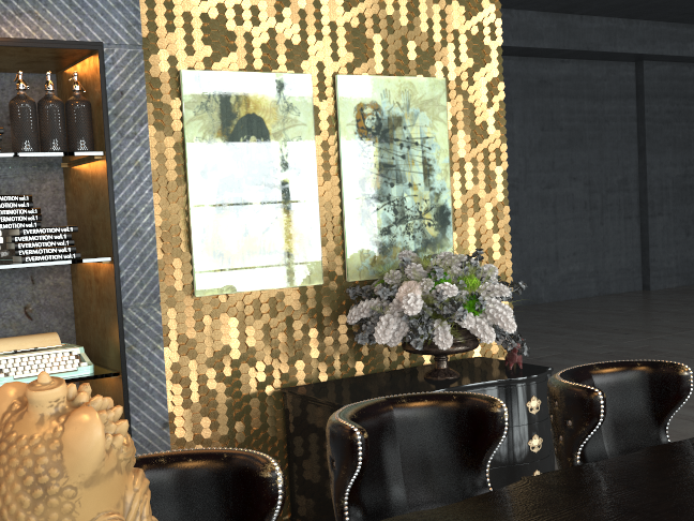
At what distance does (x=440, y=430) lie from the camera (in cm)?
251

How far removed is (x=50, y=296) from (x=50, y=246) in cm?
61

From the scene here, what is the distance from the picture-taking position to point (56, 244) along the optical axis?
398cm

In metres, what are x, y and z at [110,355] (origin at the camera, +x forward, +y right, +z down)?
(4.13, -1.03, 0.42)

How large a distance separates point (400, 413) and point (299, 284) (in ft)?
7.79

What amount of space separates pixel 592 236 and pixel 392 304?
1160 centimetres

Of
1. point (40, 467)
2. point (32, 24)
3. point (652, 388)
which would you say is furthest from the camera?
point (32, 24)

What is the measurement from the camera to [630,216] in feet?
52.5

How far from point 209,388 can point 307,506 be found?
76 centimetres

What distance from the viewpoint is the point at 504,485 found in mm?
4712

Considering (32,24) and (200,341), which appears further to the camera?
(200,341)

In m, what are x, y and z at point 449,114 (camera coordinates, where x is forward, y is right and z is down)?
(5.35, 0.57, -0.82)

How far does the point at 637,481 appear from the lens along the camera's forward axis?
2.24 metres

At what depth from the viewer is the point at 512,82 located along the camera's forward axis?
1457 centimetres

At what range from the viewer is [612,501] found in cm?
211

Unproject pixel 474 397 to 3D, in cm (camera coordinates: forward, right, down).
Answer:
(250, 34, 36)

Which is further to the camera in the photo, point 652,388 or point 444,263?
point 444,263

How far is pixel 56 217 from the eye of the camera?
14.8 ft

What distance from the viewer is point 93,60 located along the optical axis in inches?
158

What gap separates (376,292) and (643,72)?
41.0 feet

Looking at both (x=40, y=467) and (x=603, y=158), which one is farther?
(x=603, y=158)

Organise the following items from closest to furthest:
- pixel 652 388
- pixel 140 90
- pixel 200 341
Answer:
pixel 652 388 < pixel 140 90 < pixel 200 341

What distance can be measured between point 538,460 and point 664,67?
12.9 metres
